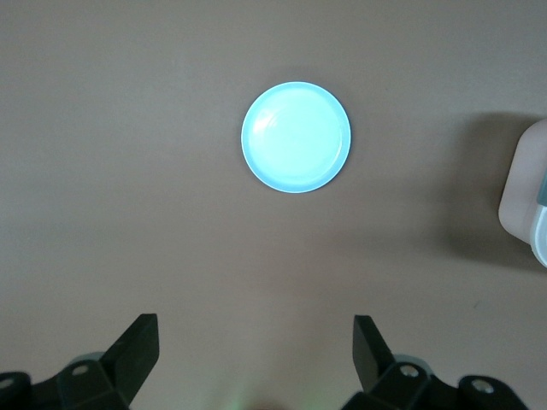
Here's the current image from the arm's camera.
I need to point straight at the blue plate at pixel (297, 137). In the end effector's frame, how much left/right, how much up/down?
4.5 cm to the right, 14.8 cm up
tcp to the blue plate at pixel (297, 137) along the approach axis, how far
42.2 cm
